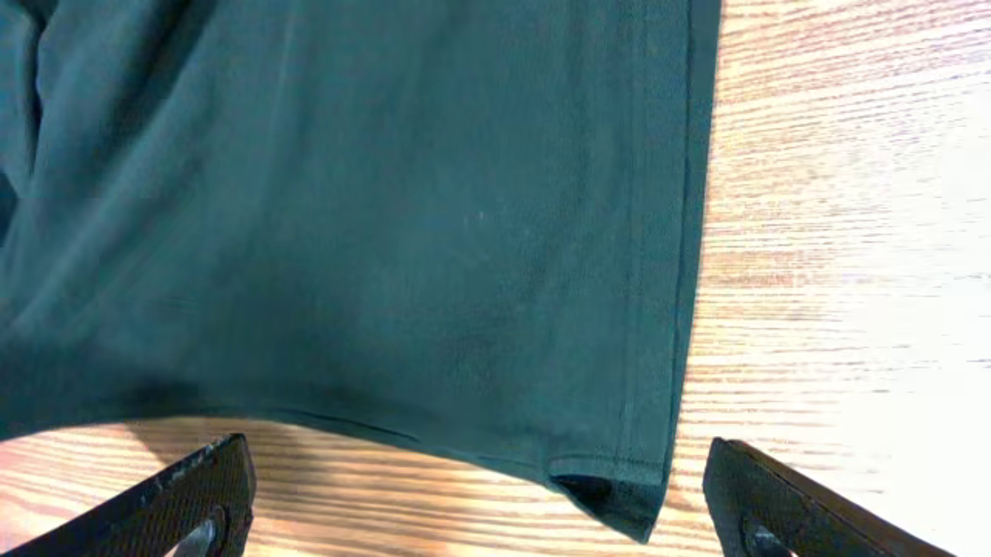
Projected onto the approach axis, the distance from the fingertips to the black fabric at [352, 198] comes to 17 cm.
The side-to-side move that centers the gripper on the black fabric is 7 cm to the left.
